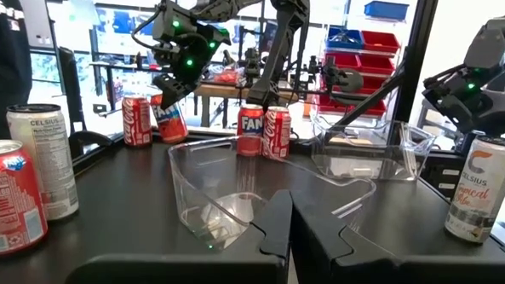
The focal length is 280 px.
Q: Can you tell me the distance from the gripper's fingers to the red can @ 18,224? Reply in plain English.
A: roughly 35.8 centimeters
